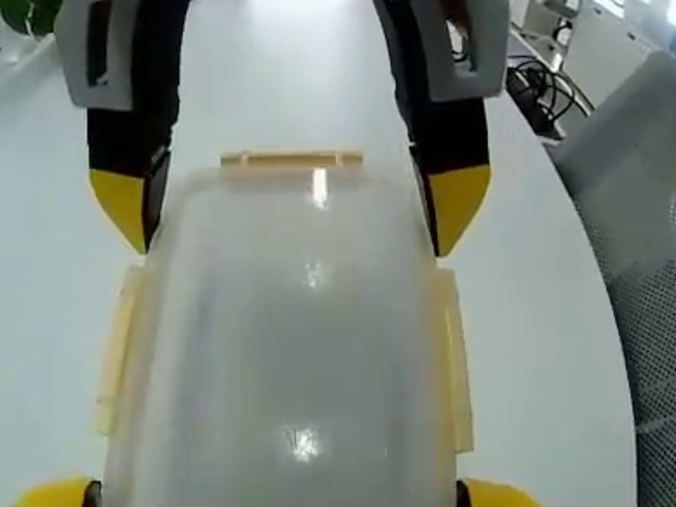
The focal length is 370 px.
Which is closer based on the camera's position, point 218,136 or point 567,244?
point 567,244

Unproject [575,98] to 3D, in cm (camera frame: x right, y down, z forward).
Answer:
(36.5, -25.0, 44.1)

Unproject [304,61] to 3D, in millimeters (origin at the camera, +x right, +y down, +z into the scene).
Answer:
(-31, -212, 365)

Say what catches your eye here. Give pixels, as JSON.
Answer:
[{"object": "pale yellow latches", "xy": [117, 347]}]

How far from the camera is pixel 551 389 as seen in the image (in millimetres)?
179

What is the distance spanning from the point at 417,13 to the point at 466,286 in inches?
6.64

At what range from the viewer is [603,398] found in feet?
0.574

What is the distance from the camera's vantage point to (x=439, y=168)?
0.104 m

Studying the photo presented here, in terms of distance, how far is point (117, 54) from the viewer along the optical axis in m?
0.075

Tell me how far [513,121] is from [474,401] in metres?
0.277

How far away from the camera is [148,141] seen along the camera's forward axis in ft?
0.325

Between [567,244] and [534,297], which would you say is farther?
[567,244]

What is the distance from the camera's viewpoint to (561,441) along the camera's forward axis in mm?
161

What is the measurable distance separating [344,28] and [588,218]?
0.370 metres

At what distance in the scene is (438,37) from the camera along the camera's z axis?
0.078 meters

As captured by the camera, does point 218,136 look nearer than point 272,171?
No

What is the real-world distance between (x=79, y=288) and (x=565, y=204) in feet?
1.217

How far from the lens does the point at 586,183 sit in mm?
273
